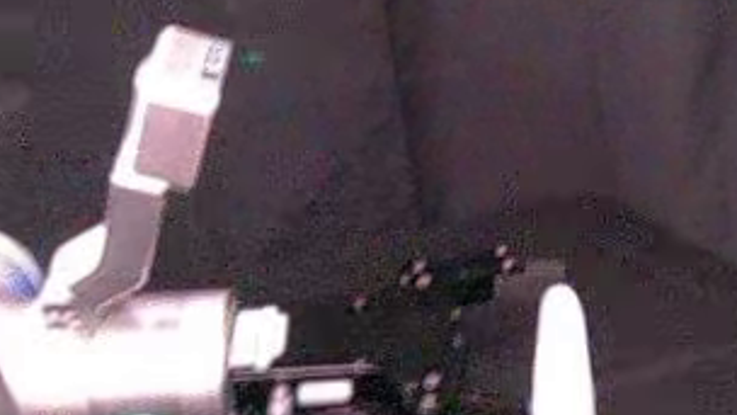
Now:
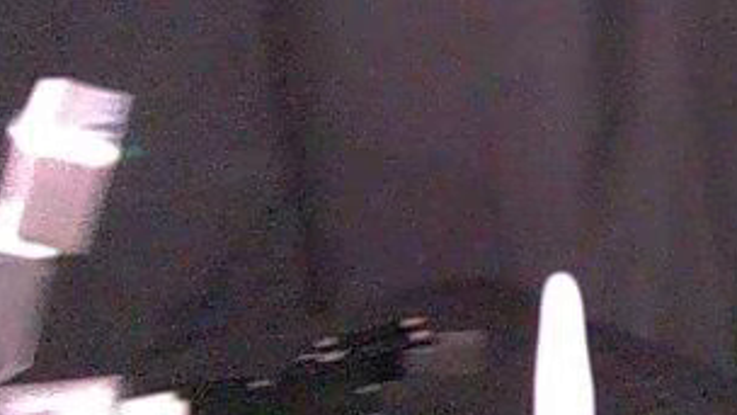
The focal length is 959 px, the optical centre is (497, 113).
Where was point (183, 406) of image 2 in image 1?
[284, 322]
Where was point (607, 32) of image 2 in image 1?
out of view
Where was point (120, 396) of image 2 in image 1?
[229, 309]
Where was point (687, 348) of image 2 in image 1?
out of view
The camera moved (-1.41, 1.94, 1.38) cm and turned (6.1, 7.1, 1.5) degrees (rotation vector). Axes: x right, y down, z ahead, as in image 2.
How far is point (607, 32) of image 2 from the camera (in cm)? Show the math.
Same point in image 1: out of view, so can't triangulate
Estimated depth ≈ 89.2 cm
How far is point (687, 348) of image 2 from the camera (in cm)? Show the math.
Same point in image 1: out of view, so can't triangulate
Estimated depth ≈ 95.1 cm
